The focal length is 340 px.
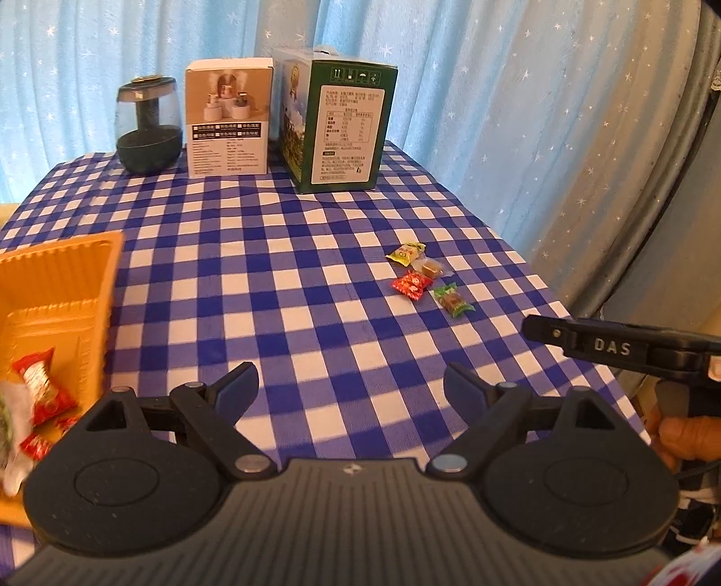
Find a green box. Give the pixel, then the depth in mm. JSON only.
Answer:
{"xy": [345, 131], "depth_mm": 443}

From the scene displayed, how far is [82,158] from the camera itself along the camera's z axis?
0.51 meters

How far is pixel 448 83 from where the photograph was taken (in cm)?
70.4

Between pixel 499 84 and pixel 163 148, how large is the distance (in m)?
0.77

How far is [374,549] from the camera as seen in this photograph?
39 millimetres

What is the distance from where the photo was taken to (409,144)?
822 mm

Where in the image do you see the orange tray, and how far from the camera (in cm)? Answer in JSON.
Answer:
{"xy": [63, 280], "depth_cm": 25.7}

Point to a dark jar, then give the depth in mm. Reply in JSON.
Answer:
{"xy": [148, 131], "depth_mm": 449}

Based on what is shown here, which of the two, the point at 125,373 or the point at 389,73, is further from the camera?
the point at 389,73

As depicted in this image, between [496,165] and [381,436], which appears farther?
[496,165]

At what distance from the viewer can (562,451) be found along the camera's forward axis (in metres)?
0.06

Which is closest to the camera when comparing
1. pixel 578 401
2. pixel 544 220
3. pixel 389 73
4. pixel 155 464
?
pixel 155 464

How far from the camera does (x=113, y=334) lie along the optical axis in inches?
10.42

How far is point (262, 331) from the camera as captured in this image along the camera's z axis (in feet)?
1.00

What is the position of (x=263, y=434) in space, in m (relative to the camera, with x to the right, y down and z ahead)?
(-0.067, 0.115, 0.234)

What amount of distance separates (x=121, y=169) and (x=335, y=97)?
16.37 inches

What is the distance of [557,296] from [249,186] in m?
1.20

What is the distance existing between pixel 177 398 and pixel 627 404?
45.2 cm

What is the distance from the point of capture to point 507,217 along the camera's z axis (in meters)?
0.93

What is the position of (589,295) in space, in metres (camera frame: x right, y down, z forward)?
(0.951, 0.039, 1.097)

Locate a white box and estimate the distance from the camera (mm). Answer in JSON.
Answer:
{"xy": [229, 122], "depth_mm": 449}
